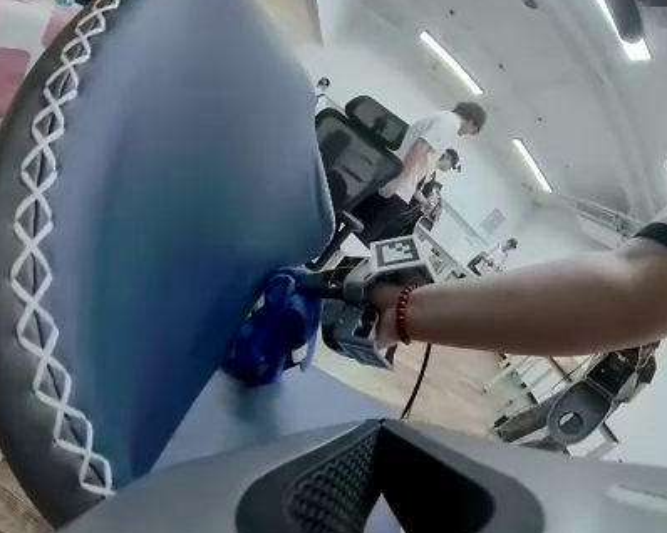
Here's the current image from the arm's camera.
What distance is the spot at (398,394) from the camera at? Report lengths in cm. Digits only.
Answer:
135
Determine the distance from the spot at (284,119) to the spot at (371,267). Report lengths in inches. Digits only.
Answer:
7
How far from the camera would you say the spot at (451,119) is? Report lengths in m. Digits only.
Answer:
1.61
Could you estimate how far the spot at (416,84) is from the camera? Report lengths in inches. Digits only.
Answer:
157
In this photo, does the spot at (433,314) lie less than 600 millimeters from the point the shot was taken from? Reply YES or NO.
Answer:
YES
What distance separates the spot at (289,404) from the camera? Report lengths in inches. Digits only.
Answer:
16
